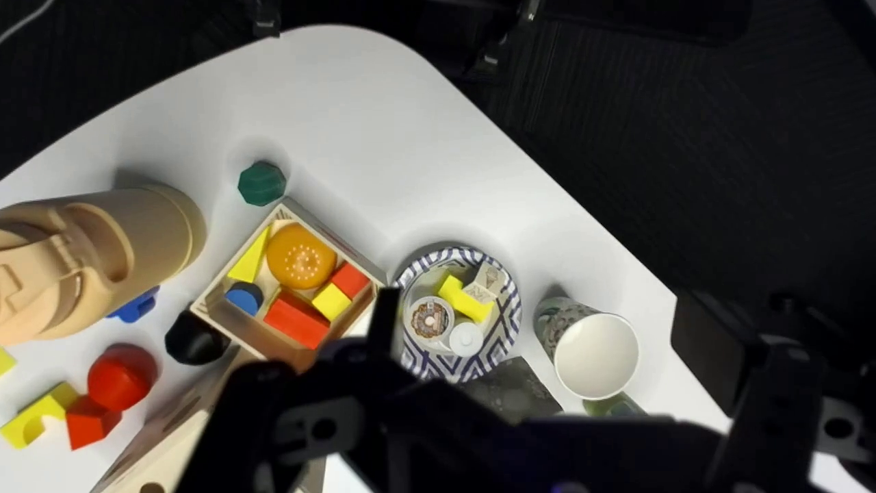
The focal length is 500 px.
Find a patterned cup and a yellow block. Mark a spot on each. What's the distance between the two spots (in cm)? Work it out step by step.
Patterned cup: at (588, 339), depth ≈ 52.9 cm
Yellow block: at (22, 430), depth ≈ 48.7 cm
Offset in the image plane ≈ 56.6 cm
Depth offset = 52.9 - 48.7 = 4.2 cm
Total distance = √(offset in the image plane² + depth offset²) = √(56.6² + 4.2²) = 56.8 cm
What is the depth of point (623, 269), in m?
0.601
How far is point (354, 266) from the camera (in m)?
0.504
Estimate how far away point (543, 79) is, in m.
1.353
